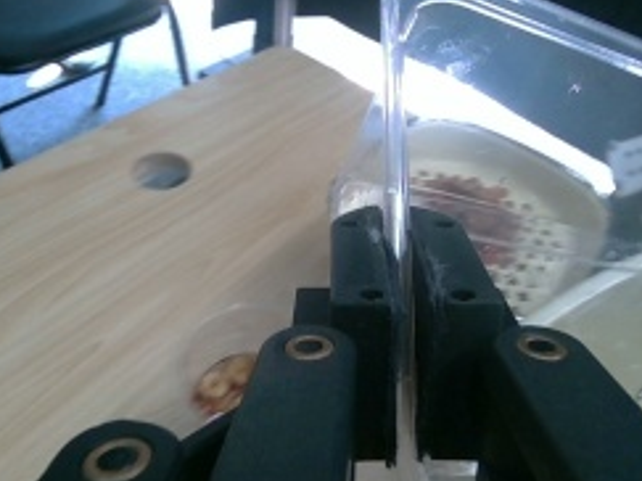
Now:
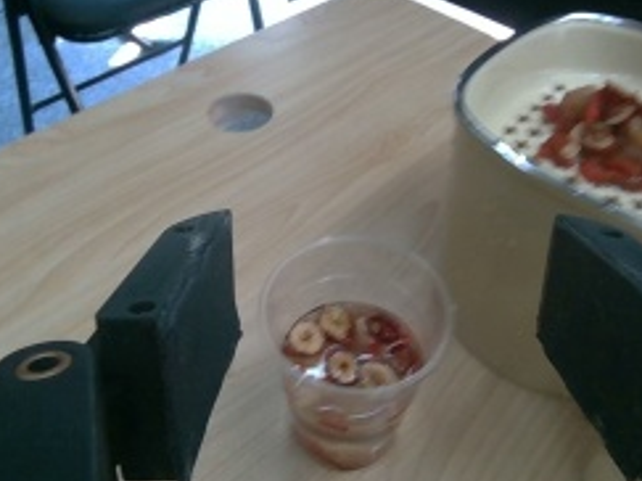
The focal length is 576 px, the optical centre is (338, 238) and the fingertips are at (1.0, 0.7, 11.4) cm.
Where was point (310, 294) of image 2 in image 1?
[219, 347]
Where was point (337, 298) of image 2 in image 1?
[242, 350]
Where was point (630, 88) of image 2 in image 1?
[475, 177]
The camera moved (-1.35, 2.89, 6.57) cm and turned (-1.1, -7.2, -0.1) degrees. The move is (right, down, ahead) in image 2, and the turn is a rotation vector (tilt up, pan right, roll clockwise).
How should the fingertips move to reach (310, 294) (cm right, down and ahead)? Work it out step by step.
Same point in image 1: (219, 347)
Lens distortion: small
Without the rotation = (219, 347) rotated by (1.1, 7.2, 0.1) degrees = (293, 334)
Shift in y = 334 − 294 = 40 px
Pixels from centre = 334 − 238 = 96 px
Depth = (focal length × move down − pixels from centre × move ahead) / shift = (576 × 2.89 − 96 × 6.57) / 40 = (1664.64 − 630.72) / 40 = 1033.92 / 40 = 25.8 cm
Right of the camera = (x − centre x) × depth / focal length = (310 − 338) × 25.8 / 576 = -1.3 cm
Down from the camera = (y − centre y) × depth / focal length = (294 − 238) × 25.8 / 576 = 2.5 cm
From the fingertips = (right, down, depth) − fingertips = (-1.3, 2.5, 25.8) − (1.0, 0.7, 11.4) = (-2.3, 1.8, 14.4) cm
Between the fingers? no
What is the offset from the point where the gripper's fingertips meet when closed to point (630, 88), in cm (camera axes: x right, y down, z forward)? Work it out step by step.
Same point in image 1: (475, 177)
Lens distortion: small
Without the rotation = (475, 177) rotated by (1.1, 7.2, 0.1) degrees = (555, 163)
Shift in x = 555 − 630 = -75 px
Pixels from centre = 555 − 338 = 217 px
Depth = (focal length × move right − pixels from centre × move ahead) / shift = (576 × (-1.35) − 217 × 6.57) / (-75) = (-777.6 − 1425.69) / (-75) = -2203.29 / (-75) = 29.4 cm
Right of the camera ≈ 15.0 cm
Down from the camera ≈ -7.8 cm
From the fingertips = (right, down, depth) − fingertips = (15.0, -7.8, 29.4) − (1.0, 0.7, 11.4) = (14.0, -8.5, 18.0) cm
Between the fingers? no
